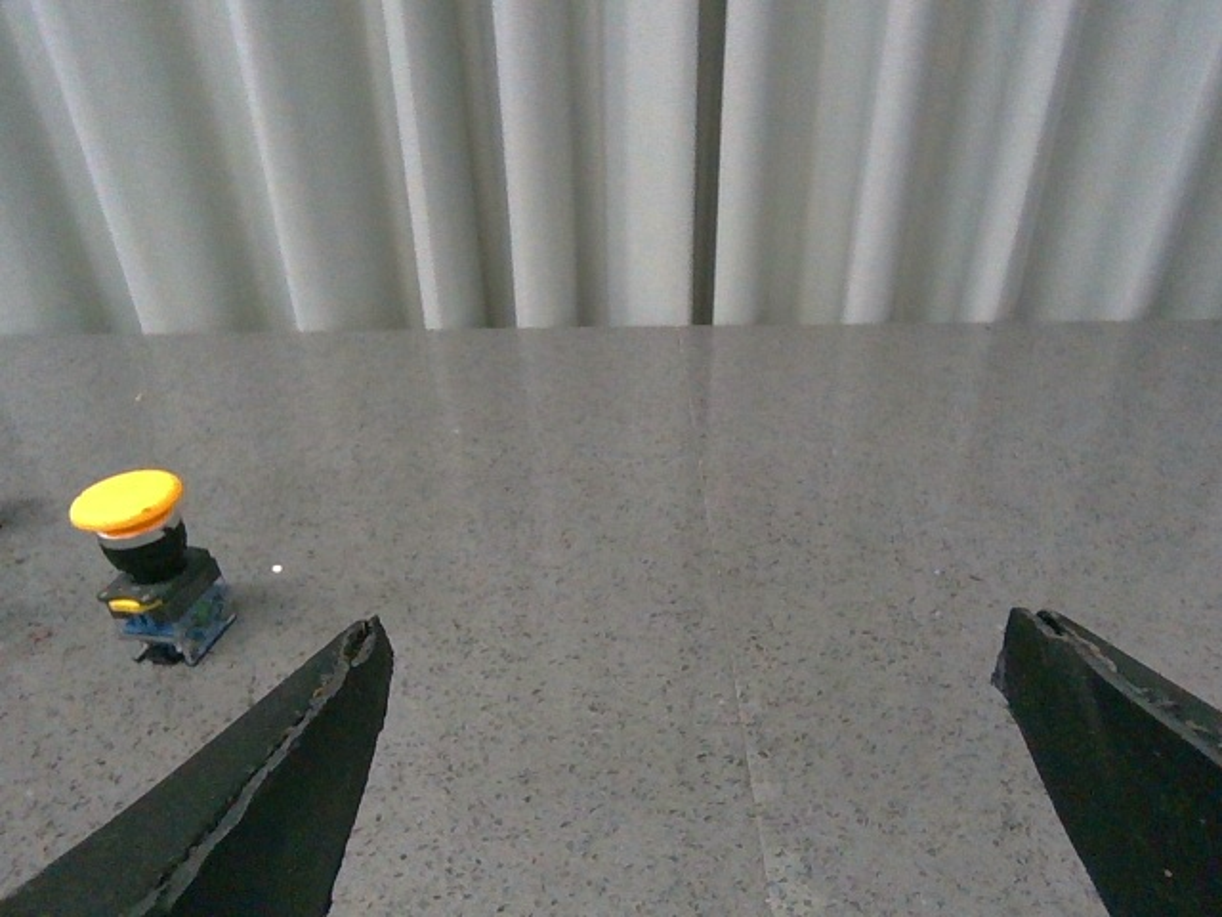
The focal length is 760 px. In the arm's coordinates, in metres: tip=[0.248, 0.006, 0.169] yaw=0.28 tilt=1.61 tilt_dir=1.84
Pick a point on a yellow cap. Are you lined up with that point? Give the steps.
Yellow cap: at (125, 505)
Spot straight below the gripper: below the image
Offset right in the image ≈ -0.196 m
Offset up in the image ≈ 0.170 m
Image right, in the arm's axes = (cos(yaw), sin(yaw)) = (cos(0.28), sin(0.28)) = (0.961, 0.276)
Image up, in the arm's axes = (-sin(yaw), cos(yaw)) = (-0.276, 0.961)
Move = offset right × image right + offset up × image up = -0.196 × (0.961, 0.276) + 0.170 × (-0.276, 0.961) = (-0.235, 0.109) m
New position = tip + move = (0.248, 0.006) + (-0.235, 0.109) = (0.013, 0.115) m
Distance to move = √((-0.235)² + 0.109²) = 0.259 m
Lined up (within 0.02 m)? 0.259 ≥ 0.02, so no
